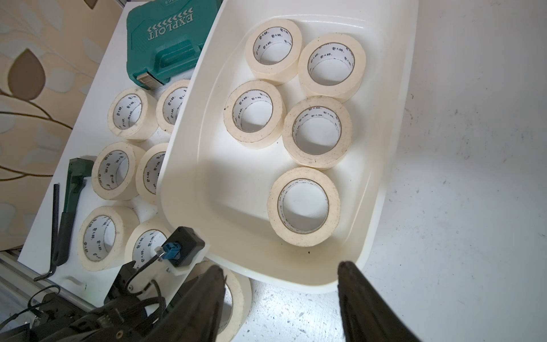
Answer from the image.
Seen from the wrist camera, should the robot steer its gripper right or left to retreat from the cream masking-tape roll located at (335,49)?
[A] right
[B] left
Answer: B
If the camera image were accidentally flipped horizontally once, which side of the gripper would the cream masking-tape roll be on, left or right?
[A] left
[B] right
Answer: A
